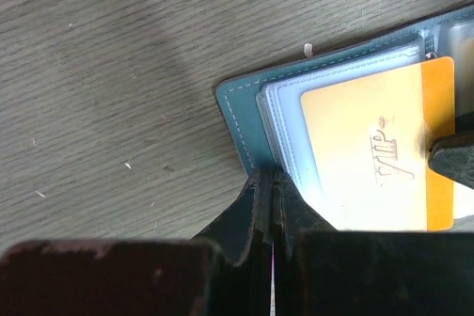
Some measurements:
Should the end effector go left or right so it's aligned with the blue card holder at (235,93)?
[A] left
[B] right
[A]

